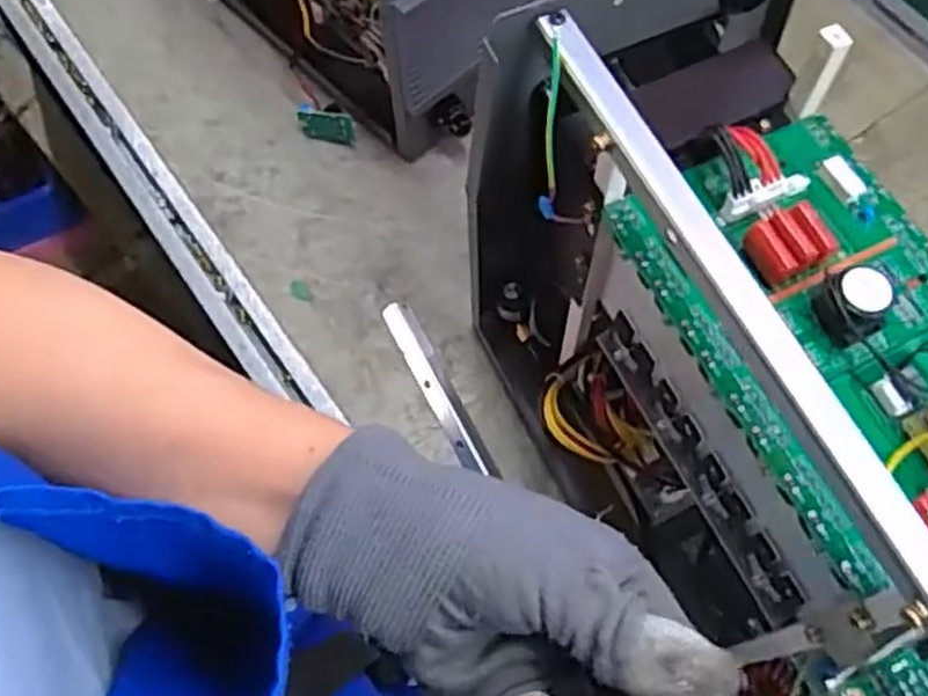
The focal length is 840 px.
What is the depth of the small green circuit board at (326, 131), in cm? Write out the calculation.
Opposite edges: (298, 120), (355, 132)
Real span ≈ 4.9 cm
Span in the image = sqrt((355 - 298)^2 + (132 - 120)^2) = 58 px
Distance from the camera = focal length * real span / span in the image = 840 * 4.9 / 58 = 71.0 cm
